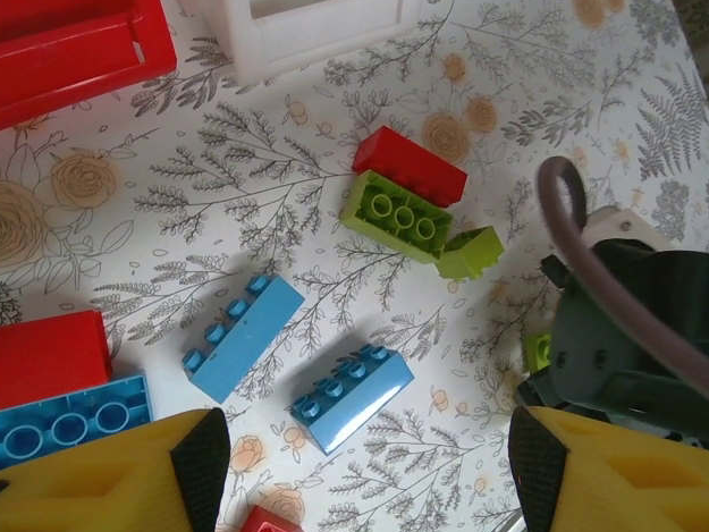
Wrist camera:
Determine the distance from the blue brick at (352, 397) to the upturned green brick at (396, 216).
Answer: 11.0cm.
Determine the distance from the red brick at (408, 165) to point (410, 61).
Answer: 9.2cm.
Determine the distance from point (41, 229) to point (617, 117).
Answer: 44.1cm.
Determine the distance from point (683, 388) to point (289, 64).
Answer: 22.0cm.
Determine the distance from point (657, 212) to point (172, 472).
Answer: 46.5cm.
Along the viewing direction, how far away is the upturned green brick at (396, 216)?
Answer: 27.0cm.
